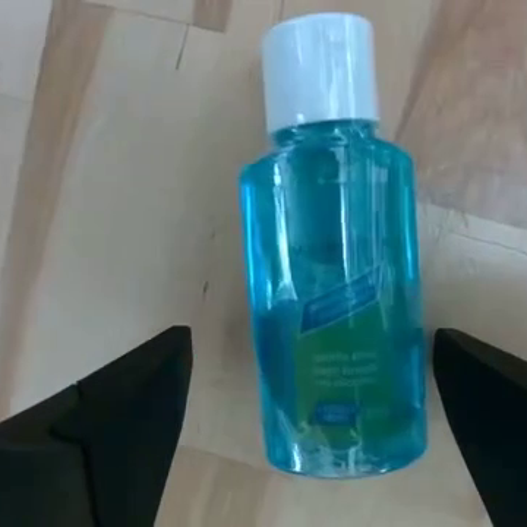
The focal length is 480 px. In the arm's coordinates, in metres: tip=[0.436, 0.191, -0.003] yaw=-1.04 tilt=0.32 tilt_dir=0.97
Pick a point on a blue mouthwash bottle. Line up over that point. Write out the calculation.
Blue mouthwash bottle: at (330, 294)
Going straight down, the gripper lands at: (314, 346)
Offset right in the picture: about 0.004 m
Offset up in the picture: about 0.015 m
Picture right, in the arm's axes = (cos(yaw), sin(yaw)) = (cos(-1.04), sin(-1.04)) = (0.506, -0.862)
Picture up, in the arm's axes = (-sin(yaw), cos(yaw)) = (0.862, 0.506)
Move = offset right * picture right + offset up * picture up = 0.004 * (0.506, -0.862) + 0.015 * (0.862, 0.506) = (0.015, 0.004) m
Target = tip + move = (0.436, 0.191) + (0.015, 0.004) = (0.451, 0.195) m
Distance to move = sqrt(0.015^2 + 0.004^2) = 0.016 m
Lined up before moving (within 0.02 m)? 0.016 < 0.02, so yes
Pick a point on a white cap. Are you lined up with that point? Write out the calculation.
White cap: at (321, 73)
Going straight down, the gripper lands at: (314, 346)
Offset right in the picture: about 0.002 m
Offset up in the picture: about 0.055 m
Picture right, in the arm's axes = (cos(yaw), sin(yaw)) = (cos(-1.04), sin(-1.04)) = (0.506, -0.862)
Picture up, in the arm's axes = (-sin(yaw), cos(yaw)) = (0.862, 0.506)
Move = offset right * picture right + offset up * picture up = 0.002 * (0.506, -0.862) + 0.055 * (0.862, 0.506) = (0.048, 0.026) m
Target = tip + move = (0.436, 0.191) + (0.048, 0.026) = (0.484, 0.217) m
Distance to move = sqrt(0.048^2 + 0.026^2) = 0.055 m
Lined up (within 0.02 m)? 0.055 >= 0.02, so no
